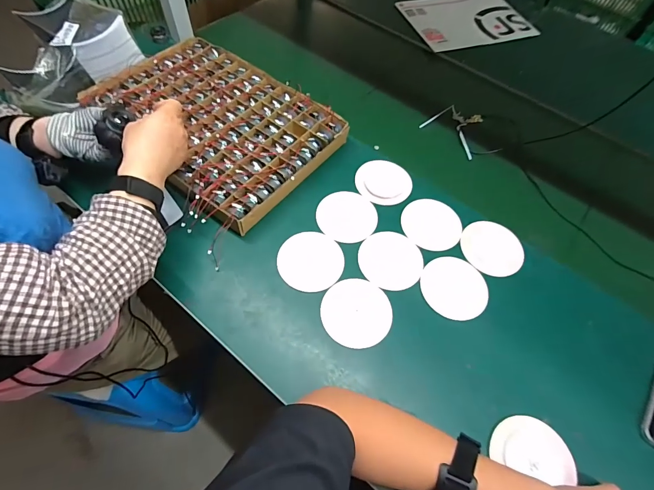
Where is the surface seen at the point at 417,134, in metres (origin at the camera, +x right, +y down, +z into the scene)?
(0.188, -0.229, 0.696)

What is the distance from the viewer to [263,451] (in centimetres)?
27.1

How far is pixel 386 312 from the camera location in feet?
1.58

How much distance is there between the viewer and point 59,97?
602 millimetres

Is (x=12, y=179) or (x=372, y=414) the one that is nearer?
(x=372, y=414)

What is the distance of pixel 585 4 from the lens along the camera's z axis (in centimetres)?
180.7

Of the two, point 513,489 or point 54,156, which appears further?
point 54,156

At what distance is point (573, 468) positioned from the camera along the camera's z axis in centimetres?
40.2

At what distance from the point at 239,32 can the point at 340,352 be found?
2.655ft

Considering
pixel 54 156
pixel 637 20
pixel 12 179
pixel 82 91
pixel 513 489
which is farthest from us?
pixel 637 20

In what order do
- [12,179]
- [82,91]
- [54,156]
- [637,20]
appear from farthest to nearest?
[637,20] > [82,91] > [54,156] > [12,179]

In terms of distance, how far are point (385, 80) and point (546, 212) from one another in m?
0.56

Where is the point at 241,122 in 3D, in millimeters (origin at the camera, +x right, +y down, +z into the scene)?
(-155, -223, 611)

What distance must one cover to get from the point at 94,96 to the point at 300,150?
0.39 m

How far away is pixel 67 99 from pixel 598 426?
3.310 ft

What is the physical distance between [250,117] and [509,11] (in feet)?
2.80

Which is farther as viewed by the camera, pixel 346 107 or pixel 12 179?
pixel 346 107

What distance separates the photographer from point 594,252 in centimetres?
57.1

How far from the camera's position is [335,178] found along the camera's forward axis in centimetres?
60.8

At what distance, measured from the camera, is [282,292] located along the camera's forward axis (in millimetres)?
498

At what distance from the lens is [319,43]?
0.98 metres

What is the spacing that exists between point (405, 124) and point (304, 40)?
0.52 m

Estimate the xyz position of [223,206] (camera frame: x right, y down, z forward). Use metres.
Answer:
(-0.160, -0.059, 0.520)
